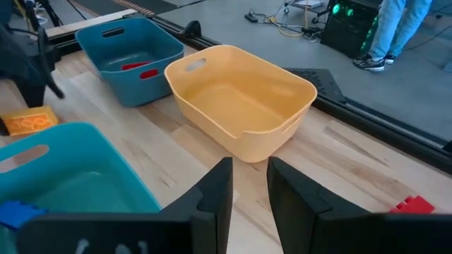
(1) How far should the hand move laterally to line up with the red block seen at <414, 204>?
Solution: 199 mm to the right
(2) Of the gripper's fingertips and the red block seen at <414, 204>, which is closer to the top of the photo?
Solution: The gripper's fingertips
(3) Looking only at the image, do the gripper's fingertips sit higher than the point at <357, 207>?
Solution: Yes
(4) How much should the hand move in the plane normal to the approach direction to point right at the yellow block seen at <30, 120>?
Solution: 314 mm to the left, then 55 mm down
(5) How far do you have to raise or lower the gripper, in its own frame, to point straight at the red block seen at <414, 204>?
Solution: 115 mm down
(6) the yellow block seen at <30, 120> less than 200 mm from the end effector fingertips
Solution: No
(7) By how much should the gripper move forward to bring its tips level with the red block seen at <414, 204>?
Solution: ~114 mm
